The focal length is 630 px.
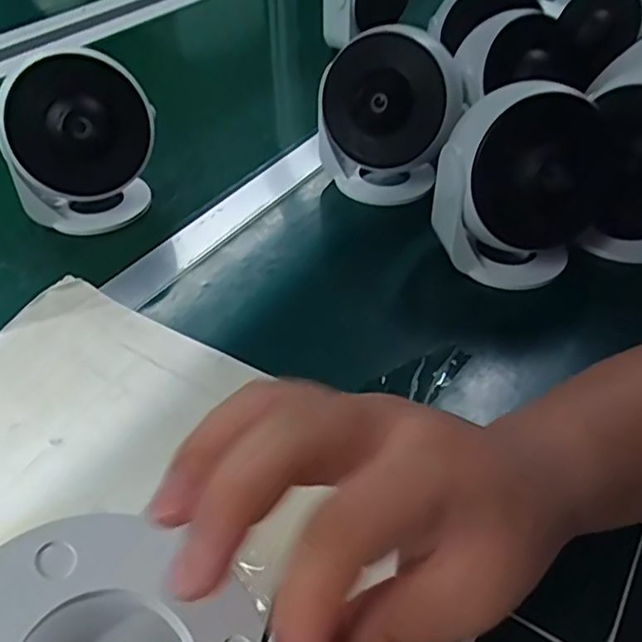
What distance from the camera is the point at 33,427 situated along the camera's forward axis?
37.8 centimetres

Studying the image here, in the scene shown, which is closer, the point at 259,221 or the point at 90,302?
the point at 90,302

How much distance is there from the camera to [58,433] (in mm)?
374

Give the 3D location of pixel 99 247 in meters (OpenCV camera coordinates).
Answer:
(-0.179, -0.060, 0.514)

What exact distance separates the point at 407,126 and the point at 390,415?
39.6 cm

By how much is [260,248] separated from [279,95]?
37.78 inches

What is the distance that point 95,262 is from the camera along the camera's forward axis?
0.500 metres

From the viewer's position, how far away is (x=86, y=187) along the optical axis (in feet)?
1.640

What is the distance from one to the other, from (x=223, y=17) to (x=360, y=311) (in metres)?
1.110

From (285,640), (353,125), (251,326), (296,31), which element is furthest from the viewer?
(296,31)

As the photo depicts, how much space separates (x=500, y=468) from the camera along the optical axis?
0.182 metres

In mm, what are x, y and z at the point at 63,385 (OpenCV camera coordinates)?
(-163, 41, 401)

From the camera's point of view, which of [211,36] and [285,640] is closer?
[285,640]

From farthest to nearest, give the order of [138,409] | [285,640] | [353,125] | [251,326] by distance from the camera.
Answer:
[353,125] → [251,326] → [138,409] → [285,640]

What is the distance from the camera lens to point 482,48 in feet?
1.754

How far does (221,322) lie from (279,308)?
42 millimetres

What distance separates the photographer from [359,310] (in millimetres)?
457

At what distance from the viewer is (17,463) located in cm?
35.9

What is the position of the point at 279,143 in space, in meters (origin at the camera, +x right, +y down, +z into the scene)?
(-0.095, -0.410, 1.467)

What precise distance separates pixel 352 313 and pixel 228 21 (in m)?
1.108

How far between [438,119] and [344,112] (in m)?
0.077

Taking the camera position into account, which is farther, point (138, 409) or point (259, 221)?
point (259, 221)

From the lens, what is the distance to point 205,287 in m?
0.477
